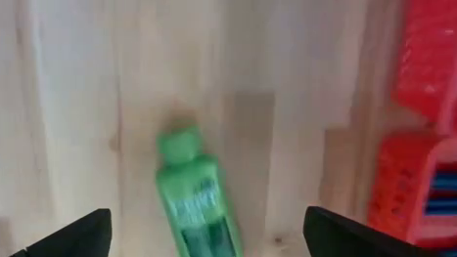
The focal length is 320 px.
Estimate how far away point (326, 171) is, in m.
0.191
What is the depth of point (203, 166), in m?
0.168
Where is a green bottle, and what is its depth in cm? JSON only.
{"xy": [202, 227], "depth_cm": 17.5}
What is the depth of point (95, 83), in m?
0.179
